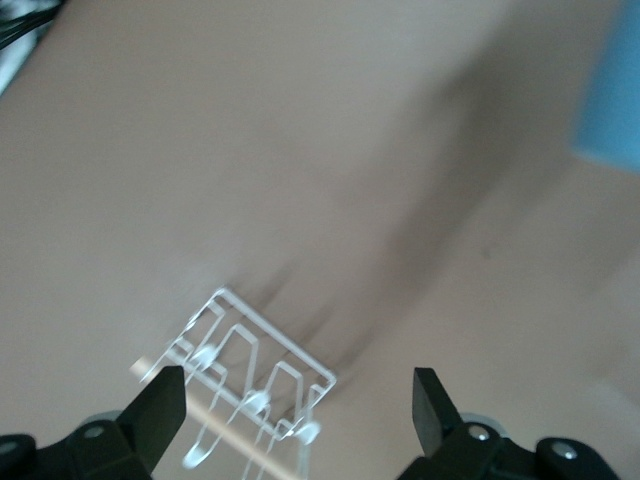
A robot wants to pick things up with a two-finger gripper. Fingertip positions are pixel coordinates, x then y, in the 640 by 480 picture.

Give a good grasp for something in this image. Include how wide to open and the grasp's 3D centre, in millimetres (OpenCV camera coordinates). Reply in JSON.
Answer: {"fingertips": [[290, 421], [324, 423]], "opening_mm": 52, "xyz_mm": [-25, 276, 597]}

